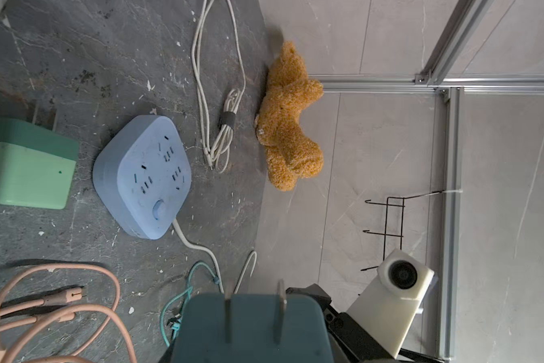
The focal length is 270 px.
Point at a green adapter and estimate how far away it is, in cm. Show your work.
Position in the image: (28, 157)
Opposite edges: (20, 206), (35, 125)
Size in the image = sqrt((35 - 20)^2 + (206 - 125)^2) = 82 px
Physical size ≈ 4.5 cm
Depth = focal length * physical size / size in the image = 270 * 4.5 / 82 = 14.8 cm
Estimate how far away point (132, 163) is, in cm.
22.9
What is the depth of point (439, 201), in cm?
67.9
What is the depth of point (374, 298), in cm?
23.0
